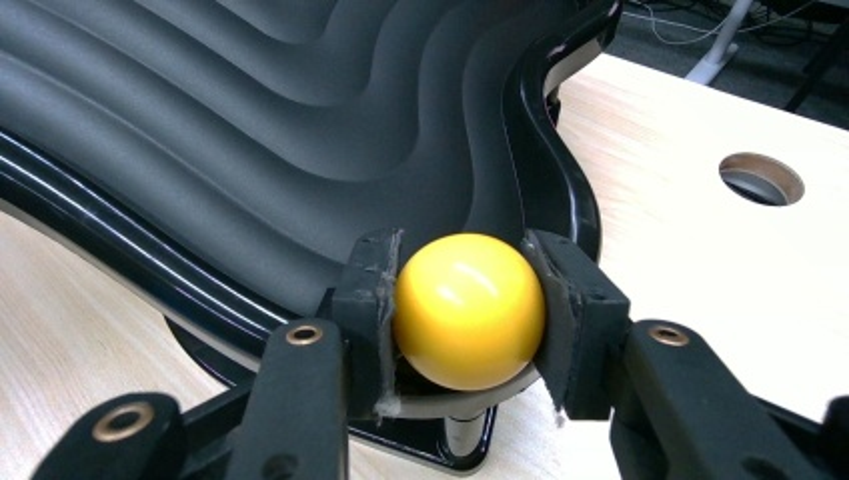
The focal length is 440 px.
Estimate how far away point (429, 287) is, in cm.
8.5
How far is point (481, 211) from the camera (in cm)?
14.7
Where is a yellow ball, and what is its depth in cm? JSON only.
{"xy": [469, 301], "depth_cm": 8.3}
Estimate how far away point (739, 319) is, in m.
0.23
